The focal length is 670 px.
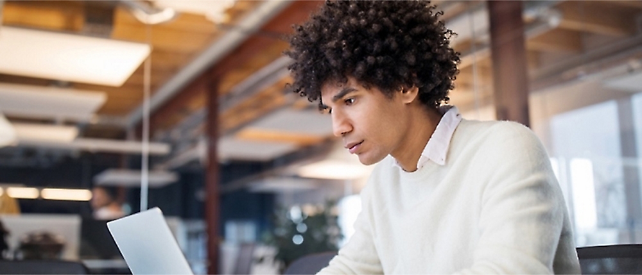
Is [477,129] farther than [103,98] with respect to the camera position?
No

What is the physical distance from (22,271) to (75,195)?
89.4 inches

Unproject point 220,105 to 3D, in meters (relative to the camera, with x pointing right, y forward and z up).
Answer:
(-0.86, 5.78, 0.28)

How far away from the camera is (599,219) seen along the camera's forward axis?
3641 millimetres

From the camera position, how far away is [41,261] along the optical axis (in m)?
2.11

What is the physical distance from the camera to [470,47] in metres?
4.40

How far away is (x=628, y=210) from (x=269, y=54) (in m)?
2.94

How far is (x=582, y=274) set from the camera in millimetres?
1591

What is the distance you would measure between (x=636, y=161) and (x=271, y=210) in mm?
3723

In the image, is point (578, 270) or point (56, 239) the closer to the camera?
point (578, 270)

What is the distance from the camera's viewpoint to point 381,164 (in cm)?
160

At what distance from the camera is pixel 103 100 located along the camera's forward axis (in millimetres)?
4406

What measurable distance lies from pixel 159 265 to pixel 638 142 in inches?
112

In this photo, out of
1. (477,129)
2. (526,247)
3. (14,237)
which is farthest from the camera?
(14,237)

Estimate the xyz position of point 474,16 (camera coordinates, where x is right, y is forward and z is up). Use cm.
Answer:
(100, 438, 78)

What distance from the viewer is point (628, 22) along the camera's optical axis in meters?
3.46

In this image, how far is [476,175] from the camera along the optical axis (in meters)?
1.21

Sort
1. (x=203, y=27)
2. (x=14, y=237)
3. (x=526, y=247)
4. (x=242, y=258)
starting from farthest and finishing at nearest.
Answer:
(x=242, y=258), (x=203, y=27), (x=14, y=237), (x=526, y=247)

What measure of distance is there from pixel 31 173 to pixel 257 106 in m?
2.37

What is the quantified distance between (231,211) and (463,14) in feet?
10.0

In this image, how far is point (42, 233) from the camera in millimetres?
4203

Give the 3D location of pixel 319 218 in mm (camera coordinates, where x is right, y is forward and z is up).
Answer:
(-13, 5449, -655)

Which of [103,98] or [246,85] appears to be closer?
[103,98]
